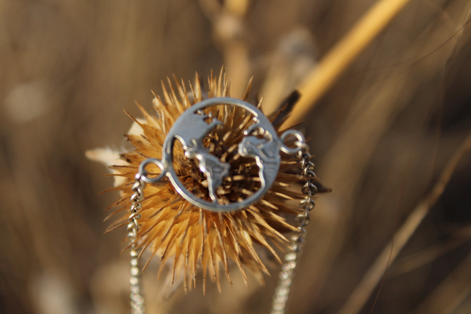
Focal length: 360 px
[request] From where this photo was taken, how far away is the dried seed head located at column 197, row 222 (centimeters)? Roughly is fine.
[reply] 6 cm.
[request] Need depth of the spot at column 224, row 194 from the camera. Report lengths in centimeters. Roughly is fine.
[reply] 6 cm.
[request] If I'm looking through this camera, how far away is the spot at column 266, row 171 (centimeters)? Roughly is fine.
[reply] Around 5 cm.
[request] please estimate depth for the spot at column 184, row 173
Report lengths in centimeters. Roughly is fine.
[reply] Looks like 6 cm.
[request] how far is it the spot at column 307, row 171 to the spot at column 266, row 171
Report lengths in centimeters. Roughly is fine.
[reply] Approximately 1 cm.
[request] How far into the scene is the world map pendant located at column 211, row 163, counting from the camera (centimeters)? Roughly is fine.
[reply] Somewhere near 5 cm.
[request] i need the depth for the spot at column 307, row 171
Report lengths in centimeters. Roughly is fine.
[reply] The camera is 6 cm from the spot at column 307, row 171.
